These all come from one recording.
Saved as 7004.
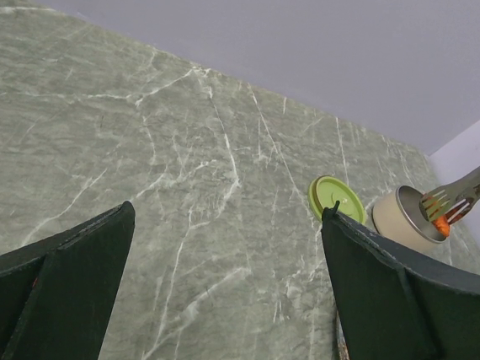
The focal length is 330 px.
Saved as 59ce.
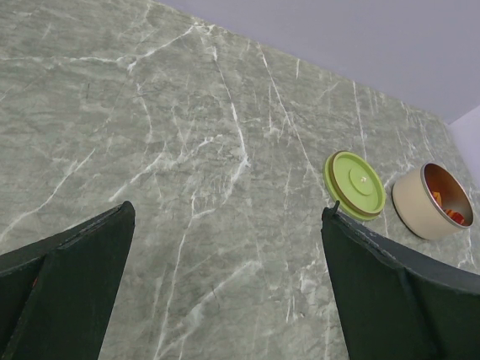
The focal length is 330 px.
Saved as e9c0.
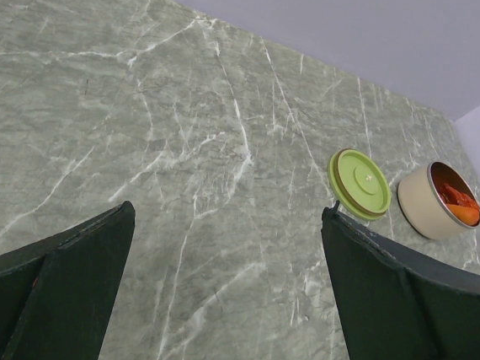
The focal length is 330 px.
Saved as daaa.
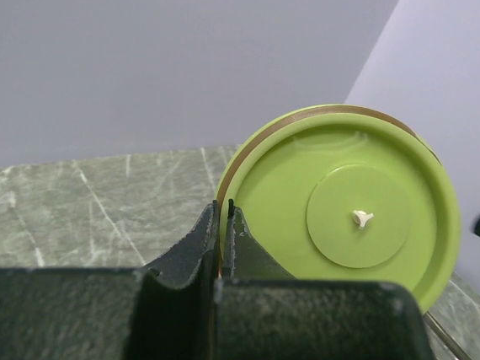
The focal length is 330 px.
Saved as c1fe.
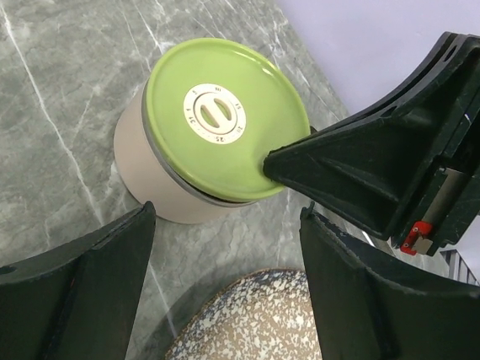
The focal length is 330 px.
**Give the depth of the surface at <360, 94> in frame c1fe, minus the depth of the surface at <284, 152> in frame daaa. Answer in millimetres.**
386 millimeters

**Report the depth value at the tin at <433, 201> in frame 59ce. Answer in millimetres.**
479 millimeters

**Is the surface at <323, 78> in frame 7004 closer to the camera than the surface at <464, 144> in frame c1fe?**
No

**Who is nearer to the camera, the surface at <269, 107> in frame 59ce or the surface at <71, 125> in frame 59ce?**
The surface at <71, 125> in frame 59ce

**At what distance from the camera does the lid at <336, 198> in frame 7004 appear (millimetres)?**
559 millimeters

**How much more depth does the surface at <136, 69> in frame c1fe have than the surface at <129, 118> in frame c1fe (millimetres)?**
69 millimeters

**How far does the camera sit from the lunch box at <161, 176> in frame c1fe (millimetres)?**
200 millimeters

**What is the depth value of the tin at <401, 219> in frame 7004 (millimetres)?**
540 millimeters

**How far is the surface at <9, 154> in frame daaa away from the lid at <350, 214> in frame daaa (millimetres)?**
523 millimeters

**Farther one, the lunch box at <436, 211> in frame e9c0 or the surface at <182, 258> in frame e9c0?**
The lunch box at <436, 211> in frame e9c0

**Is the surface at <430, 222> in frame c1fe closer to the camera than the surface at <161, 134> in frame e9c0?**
Yes

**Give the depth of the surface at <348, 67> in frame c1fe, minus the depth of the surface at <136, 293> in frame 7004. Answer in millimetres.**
202 millimeters

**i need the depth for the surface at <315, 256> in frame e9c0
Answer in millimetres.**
389 millimeters

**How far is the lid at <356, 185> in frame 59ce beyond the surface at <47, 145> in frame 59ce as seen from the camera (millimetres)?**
190 millimeters

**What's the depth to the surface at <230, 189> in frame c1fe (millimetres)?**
192 millimeters

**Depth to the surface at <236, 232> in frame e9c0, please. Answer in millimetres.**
350 millimeters

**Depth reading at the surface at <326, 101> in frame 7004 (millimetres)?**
734 millimeters

